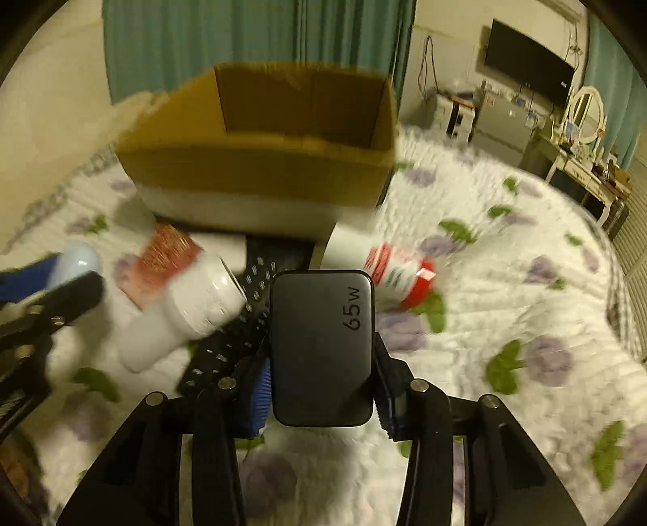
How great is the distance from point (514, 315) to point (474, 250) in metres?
0.070

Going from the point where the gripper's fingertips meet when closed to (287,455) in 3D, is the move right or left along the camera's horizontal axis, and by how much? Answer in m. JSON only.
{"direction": "left", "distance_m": 0.021}

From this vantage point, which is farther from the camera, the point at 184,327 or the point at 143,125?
the point at 143,125

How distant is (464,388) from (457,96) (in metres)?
1.677

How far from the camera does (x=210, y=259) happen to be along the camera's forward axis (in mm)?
139

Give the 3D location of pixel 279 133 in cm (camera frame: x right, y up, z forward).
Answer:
(-6.0, 18.9, 30.0)

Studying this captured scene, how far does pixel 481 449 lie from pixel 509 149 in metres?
1.809

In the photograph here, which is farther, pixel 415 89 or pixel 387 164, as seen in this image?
pixel 415 89

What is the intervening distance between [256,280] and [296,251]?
0.041 meters

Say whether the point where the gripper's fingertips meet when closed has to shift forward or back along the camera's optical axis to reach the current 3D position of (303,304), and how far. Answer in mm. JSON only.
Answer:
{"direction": "back", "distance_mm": 35}

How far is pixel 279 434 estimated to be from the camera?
12.1cm

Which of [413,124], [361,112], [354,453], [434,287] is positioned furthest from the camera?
[413,124]

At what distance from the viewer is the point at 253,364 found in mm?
85

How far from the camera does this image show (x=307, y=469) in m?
0.102

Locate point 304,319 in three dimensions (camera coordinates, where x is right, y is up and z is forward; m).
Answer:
(-0.007, -0.018, 0.094)

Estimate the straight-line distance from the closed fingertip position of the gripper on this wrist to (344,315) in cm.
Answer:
4.2

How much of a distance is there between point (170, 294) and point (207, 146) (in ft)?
0.299

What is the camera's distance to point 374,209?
6.17 inches

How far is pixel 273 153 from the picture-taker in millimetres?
128

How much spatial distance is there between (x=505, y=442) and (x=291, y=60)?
232.8cm

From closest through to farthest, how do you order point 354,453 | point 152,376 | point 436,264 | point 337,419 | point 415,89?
point 337,419 → point 354,453 → point 152,376 → point 436,264 → point 415,89

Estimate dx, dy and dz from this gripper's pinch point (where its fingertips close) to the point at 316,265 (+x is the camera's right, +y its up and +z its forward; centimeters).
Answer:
(-0.6, 4.2, 6.2)

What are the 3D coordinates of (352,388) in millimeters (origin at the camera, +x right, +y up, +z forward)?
(11, -45, 89)

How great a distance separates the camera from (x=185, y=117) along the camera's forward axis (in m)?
0.201

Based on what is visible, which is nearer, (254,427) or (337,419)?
(254,427)

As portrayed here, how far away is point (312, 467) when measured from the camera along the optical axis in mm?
104

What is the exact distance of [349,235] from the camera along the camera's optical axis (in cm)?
16.3
